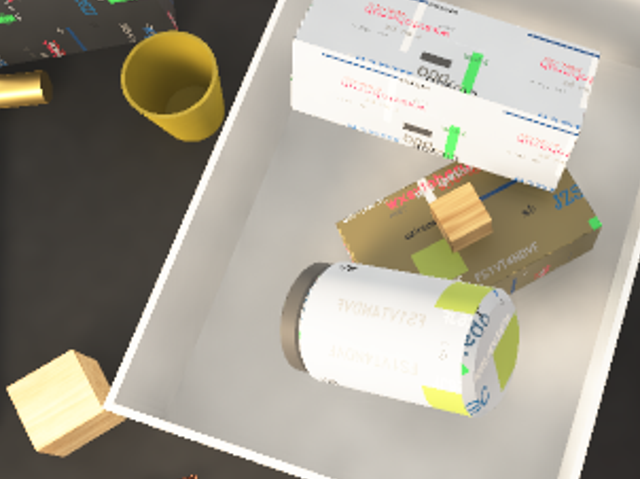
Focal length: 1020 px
### In terms of distance from the camera, does pixel 170,107 exceed pixel 571,422? Answer yes or no.
Yes

### Where along the depth axis is pixel 282,13, counting from the camera in cm?
Roughly 75 centimeters

### What depth does the camera see pixel 573,299 at in cm?
Roughly 77 centimeters

### Depth of pixel 301,217 from the viewer in cm?
Roughly 82 centimeters

### How far is pixel 420,196 from where the picture was taken in cm?
Roughly 74 centimeters

